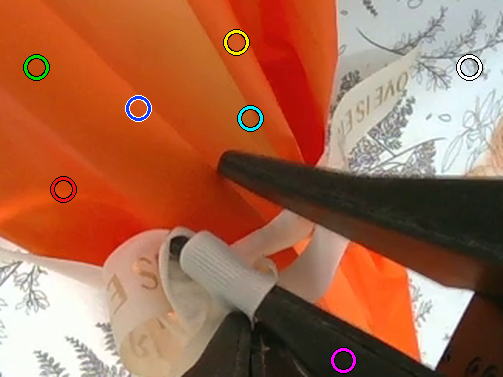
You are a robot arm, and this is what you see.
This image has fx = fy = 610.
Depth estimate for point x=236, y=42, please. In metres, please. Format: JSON {"estimate_m": 0.176}
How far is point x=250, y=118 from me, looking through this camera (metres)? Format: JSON {"estimate_m": 0.179}
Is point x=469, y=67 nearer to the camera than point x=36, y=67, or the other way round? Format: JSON {"estimate": "point x=36, y=67"}
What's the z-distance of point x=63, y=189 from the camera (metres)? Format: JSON {"estimate_m": 0.158}
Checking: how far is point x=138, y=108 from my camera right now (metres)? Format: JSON {"estimate_m": 0.156}
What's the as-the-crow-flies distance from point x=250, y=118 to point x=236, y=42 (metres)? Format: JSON {"estimate_m": 0.021}
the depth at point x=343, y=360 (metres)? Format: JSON {"estimate_m": 0.112}
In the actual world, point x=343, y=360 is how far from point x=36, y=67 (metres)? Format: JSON {"estimate_m": 0.094}
